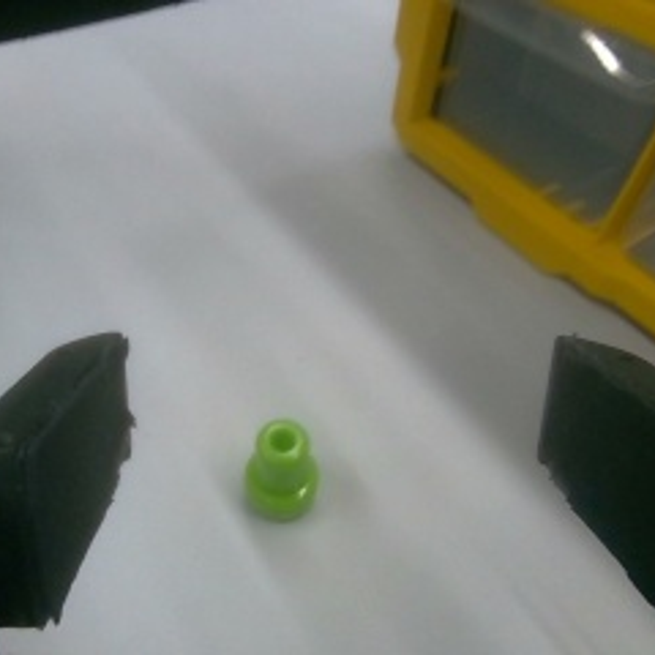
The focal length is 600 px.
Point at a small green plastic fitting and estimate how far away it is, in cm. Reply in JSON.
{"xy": [282, 476], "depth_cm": 19.2}
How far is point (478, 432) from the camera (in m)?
0.234
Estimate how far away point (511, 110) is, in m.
0.285
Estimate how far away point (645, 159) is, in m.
0.229
